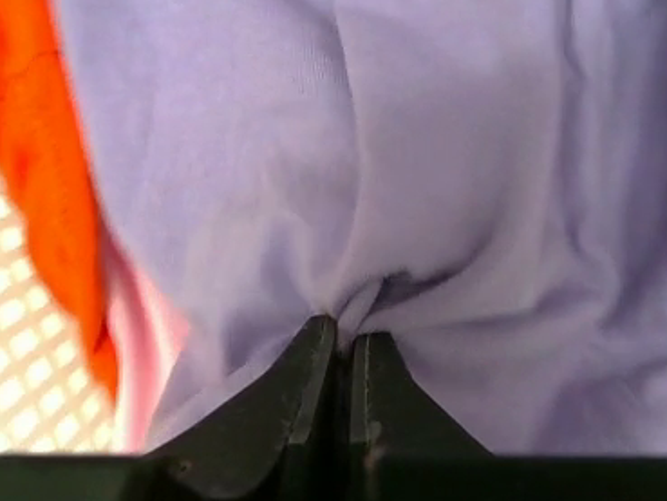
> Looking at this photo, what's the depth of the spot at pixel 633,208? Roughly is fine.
Approximately 6 inches.
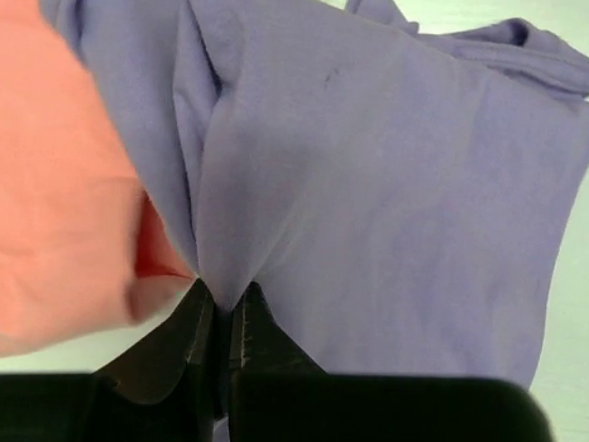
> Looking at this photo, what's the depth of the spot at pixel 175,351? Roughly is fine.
Approximately 3 inches.
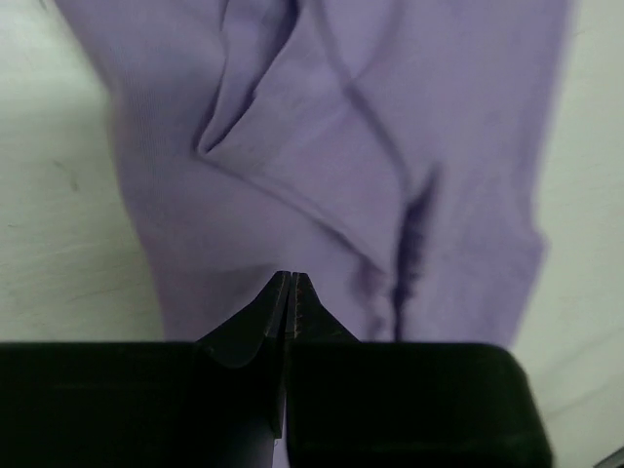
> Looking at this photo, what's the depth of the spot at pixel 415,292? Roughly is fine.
Approximately 9 inches.
